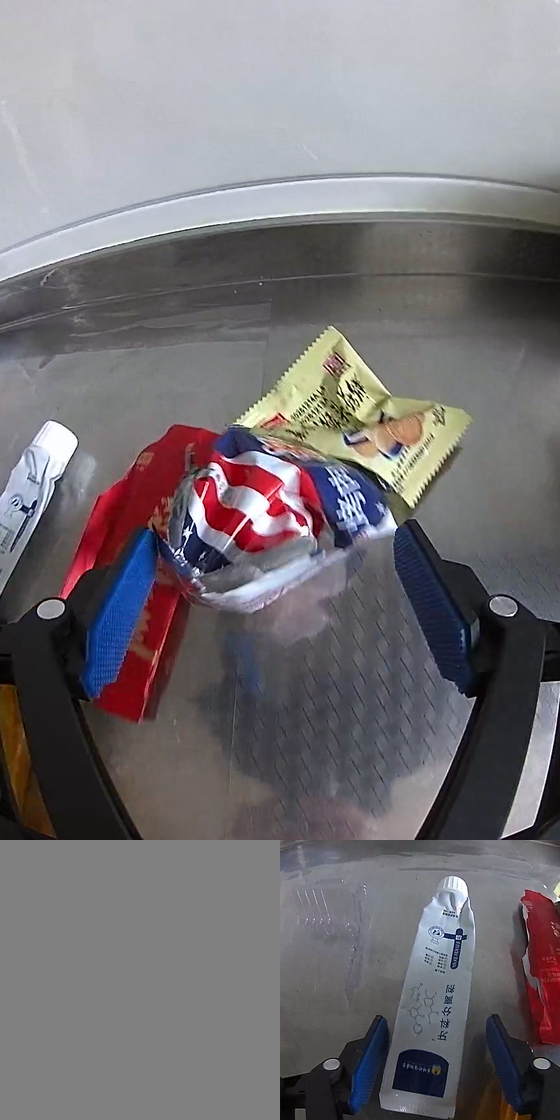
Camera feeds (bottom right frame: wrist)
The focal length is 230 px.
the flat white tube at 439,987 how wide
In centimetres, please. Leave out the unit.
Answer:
3.9
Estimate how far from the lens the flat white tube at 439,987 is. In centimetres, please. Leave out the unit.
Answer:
13.2
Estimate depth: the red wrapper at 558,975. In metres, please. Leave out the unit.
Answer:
0.141
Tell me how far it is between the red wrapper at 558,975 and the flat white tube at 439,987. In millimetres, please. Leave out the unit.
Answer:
83
